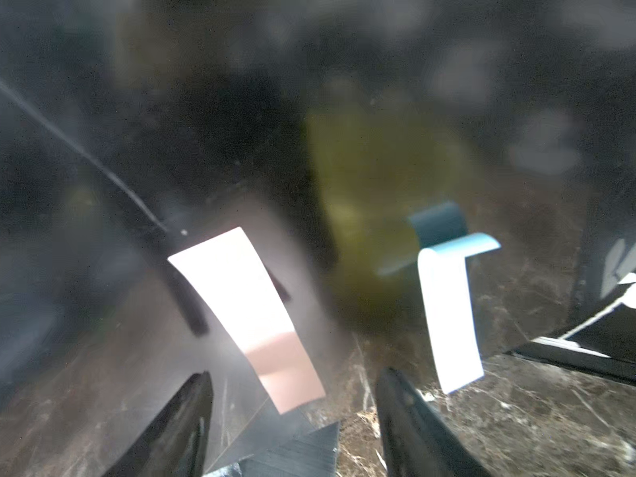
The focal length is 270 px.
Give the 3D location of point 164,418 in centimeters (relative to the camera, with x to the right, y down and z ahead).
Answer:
(-4.2, 4.5, 6.9)

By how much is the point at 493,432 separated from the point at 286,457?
272mm

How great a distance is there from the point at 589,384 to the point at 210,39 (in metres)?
0.568

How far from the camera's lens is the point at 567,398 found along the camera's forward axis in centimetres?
40.2

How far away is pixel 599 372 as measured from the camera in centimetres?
42.9

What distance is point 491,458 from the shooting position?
36.6 cm

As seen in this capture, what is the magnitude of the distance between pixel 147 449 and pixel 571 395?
528mm

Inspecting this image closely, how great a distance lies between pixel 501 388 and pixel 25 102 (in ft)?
1.740

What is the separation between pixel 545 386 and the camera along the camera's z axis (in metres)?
0.412

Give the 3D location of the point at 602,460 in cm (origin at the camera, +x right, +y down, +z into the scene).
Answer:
(32.9, 24.3, 36.3)

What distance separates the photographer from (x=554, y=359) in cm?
44.5

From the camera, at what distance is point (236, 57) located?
6.2cm

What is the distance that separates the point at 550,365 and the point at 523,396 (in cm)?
6.5

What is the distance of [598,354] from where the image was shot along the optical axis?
44.6 centimetres

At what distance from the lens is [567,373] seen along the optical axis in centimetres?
42.0

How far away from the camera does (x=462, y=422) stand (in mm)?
390

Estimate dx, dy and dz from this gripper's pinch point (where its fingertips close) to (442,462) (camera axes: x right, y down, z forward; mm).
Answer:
(39, -1, -31)

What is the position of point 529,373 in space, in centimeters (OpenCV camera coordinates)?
(29.5, 17.9, 42.2)

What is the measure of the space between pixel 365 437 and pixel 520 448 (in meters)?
0.187
